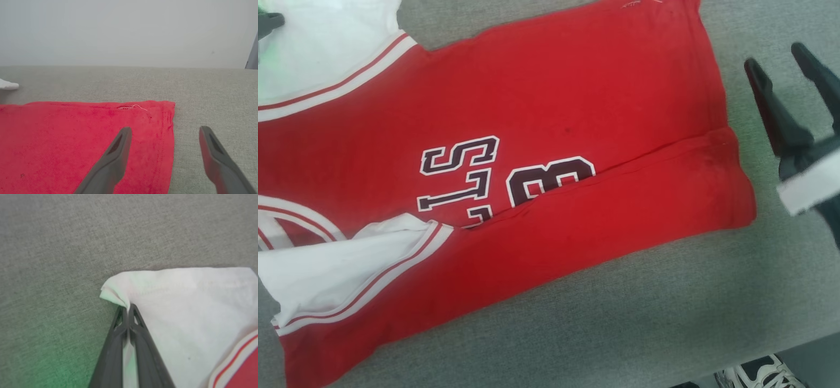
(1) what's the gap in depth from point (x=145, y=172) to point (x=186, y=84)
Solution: 10.1 centimeters
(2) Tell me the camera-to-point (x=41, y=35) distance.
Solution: 55.9 centimeters
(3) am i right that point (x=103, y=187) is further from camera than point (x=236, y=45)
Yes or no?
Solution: no
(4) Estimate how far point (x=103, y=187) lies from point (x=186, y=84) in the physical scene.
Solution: 24.5 centimeters
